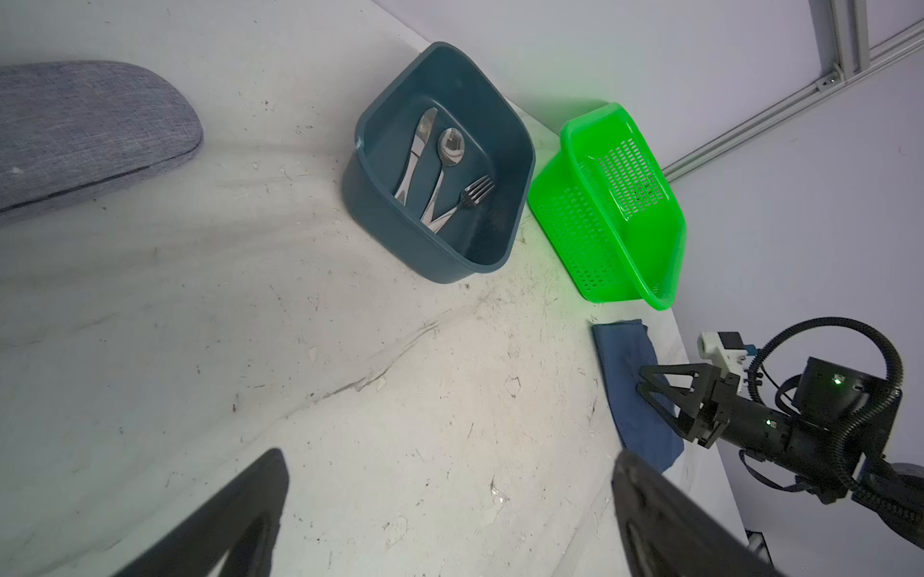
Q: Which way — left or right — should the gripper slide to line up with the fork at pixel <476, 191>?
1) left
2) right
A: 2)
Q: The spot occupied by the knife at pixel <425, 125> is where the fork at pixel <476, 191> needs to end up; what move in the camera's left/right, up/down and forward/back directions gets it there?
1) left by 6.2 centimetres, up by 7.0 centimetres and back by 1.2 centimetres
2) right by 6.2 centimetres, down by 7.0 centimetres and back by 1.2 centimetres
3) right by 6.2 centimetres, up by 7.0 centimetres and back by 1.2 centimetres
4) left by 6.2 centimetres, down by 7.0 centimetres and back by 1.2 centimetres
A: 1)
